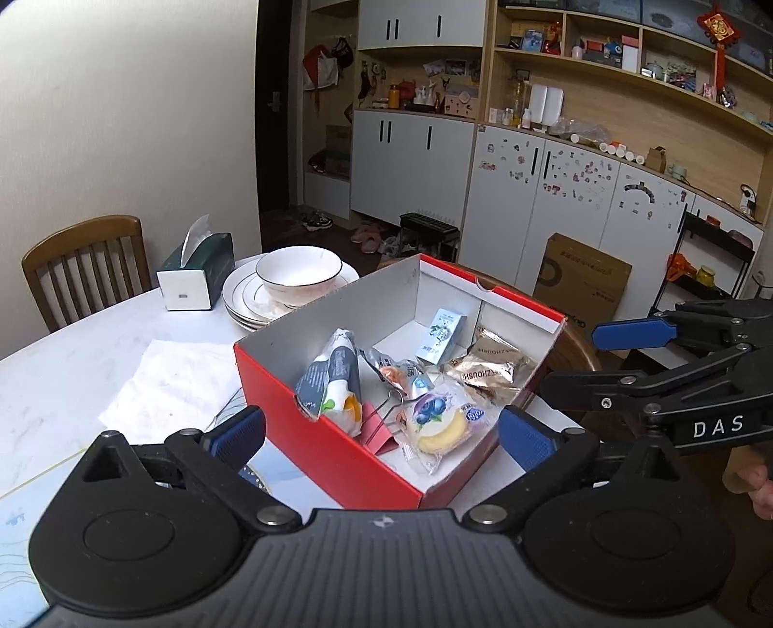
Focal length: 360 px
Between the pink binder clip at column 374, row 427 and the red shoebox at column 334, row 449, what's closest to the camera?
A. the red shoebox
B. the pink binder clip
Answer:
A. the red shoebox
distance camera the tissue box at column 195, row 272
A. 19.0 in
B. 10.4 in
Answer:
A. 19.0 in
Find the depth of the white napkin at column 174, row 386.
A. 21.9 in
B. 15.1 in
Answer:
B. 15.1 in
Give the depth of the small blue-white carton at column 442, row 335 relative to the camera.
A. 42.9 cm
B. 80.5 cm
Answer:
A. 42.9 cm
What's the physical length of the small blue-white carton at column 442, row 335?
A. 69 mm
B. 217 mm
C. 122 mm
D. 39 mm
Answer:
A. 69 mm
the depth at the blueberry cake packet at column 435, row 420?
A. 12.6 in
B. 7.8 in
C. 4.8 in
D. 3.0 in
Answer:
A. 12.6 in
